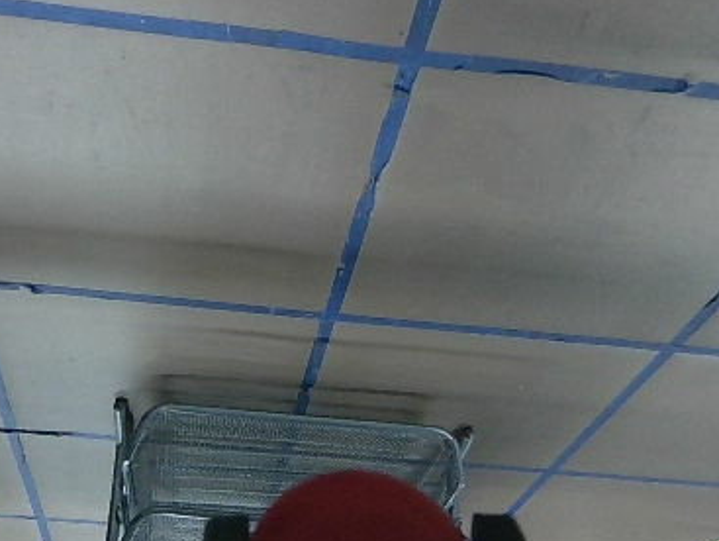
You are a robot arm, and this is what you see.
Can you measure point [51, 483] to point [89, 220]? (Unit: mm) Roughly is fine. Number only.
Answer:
455
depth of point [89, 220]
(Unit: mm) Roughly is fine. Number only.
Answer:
522
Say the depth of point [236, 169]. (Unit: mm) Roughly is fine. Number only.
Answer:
484
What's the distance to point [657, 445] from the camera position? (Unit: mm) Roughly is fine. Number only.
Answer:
790
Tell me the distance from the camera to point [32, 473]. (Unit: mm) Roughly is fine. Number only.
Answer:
857
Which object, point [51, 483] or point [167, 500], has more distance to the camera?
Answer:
point [51, 483]
